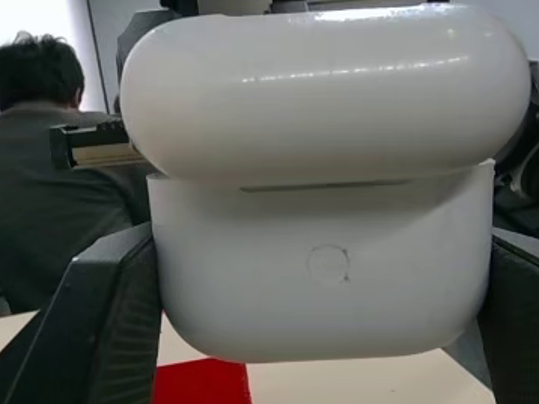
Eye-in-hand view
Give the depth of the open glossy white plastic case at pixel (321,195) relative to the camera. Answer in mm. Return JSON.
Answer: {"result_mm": 85}
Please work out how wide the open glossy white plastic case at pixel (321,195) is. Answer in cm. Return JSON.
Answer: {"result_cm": 5.1}
